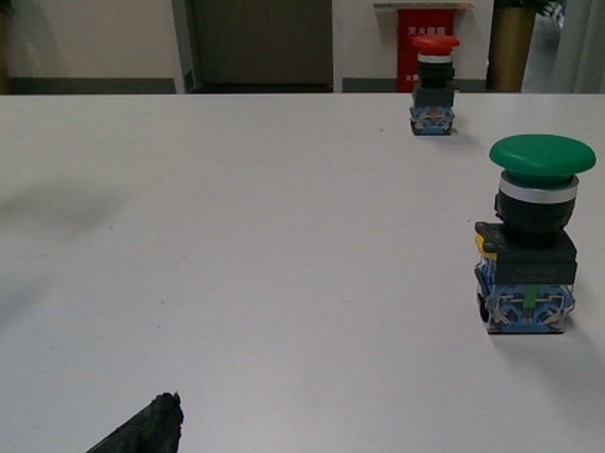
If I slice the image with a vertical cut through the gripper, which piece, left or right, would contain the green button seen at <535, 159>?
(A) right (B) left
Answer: A
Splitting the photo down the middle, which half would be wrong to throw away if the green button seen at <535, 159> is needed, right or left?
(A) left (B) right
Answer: B
